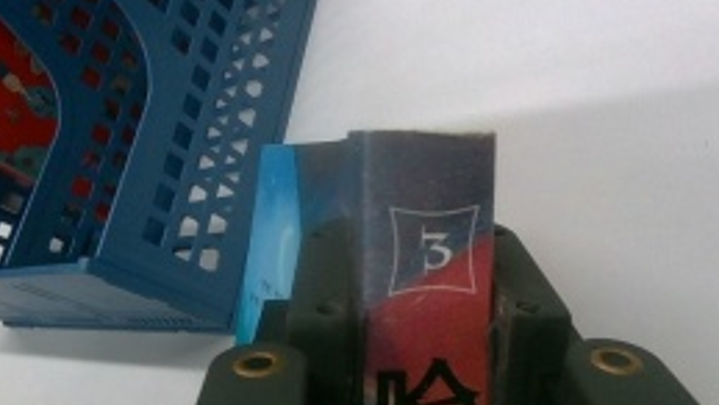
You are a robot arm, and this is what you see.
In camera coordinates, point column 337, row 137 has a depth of 34 centimeters.
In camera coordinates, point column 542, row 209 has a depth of 25 centimeters.
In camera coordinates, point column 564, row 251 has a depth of 24 centimeters.
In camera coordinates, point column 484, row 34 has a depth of 31 centimeters.
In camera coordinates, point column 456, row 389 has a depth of 8 centimeters.
